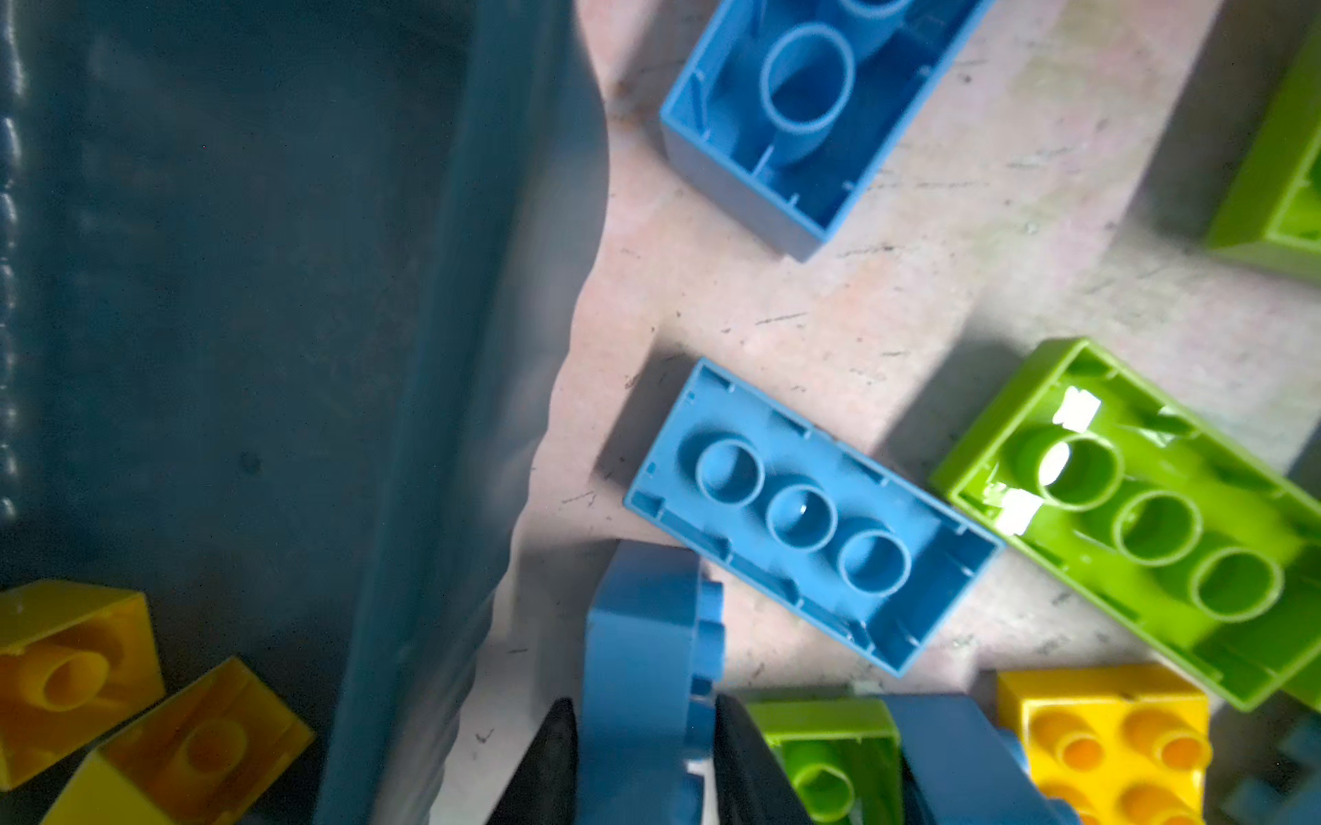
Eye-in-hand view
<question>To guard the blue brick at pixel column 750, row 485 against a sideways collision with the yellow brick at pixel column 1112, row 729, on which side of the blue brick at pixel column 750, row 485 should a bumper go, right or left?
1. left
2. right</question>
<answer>2. right</answer>
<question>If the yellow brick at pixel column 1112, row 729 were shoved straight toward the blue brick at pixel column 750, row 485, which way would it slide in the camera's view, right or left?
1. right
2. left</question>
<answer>2. left</answer>
